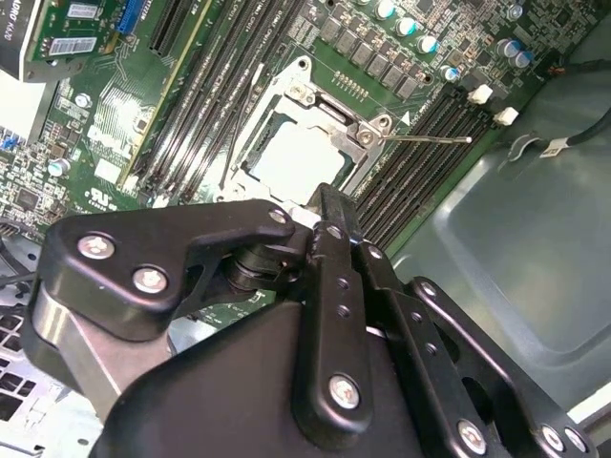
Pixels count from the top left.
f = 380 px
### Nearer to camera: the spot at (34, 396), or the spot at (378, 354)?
spot at (378, 354)

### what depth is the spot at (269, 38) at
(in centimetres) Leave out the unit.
19.9

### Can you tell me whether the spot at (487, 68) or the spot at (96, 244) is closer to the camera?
spot at (96, 244)

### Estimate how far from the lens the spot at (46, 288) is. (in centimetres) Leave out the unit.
6.8

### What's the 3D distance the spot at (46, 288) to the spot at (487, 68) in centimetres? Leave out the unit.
22.9

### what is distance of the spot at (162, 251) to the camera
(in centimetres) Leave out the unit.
7.7

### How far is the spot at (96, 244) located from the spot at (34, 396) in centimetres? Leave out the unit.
24.1

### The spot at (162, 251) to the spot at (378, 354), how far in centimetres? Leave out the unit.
5.3

